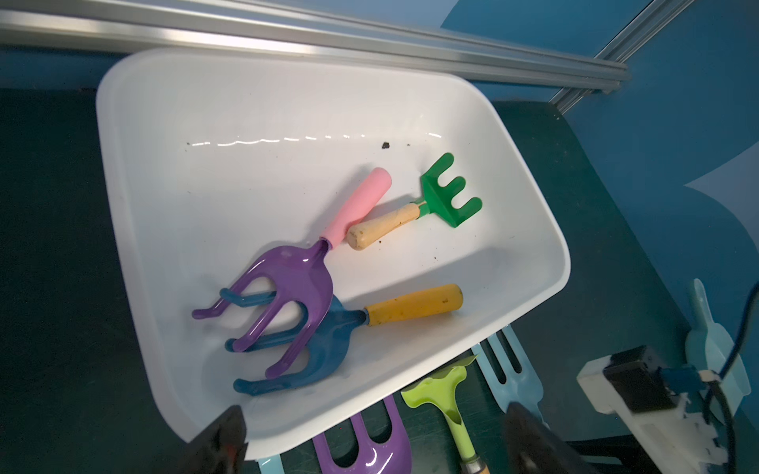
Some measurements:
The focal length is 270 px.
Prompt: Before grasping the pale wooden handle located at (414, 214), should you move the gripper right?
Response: Yes.

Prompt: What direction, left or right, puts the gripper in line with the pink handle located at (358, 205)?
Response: Left.

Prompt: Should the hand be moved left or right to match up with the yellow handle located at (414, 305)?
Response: Right.

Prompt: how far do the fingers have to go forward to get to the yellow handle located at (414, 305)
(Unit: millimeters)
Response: 126 mm.

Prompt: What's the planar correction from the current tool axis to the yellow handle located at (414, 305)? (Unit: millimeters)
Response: 34 mm to the right and 58 mm down.

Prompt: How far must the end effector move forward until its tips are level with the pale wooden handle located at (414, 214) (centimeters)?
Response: 20.1 cm.

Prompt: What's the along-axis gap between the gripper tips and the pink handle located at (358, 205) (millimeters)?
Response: 182 mm.

